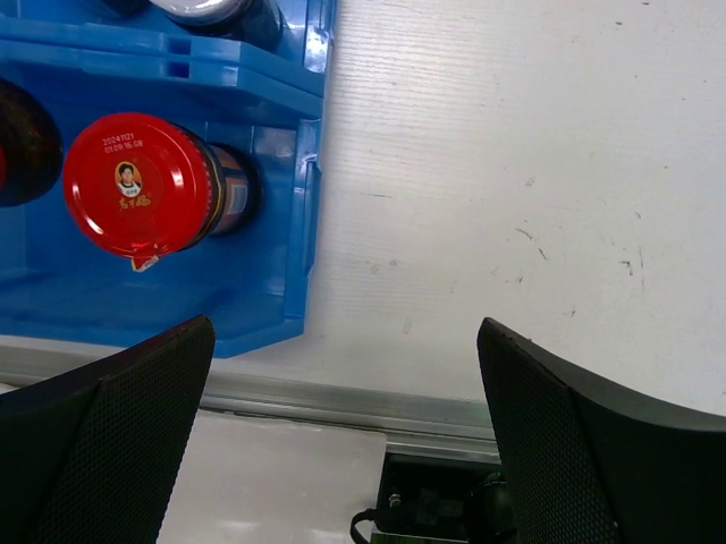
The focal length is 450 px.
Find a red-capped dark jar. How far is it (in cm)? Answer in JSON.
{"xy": [31, 144], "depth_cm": 21.4}
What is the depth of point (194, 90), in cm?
22.8
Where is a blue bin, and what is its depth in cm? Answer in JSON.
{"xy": [66, 289], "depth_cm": 30.5}
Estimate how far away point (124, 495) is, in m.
0.097
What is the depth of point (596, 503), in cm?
7.3
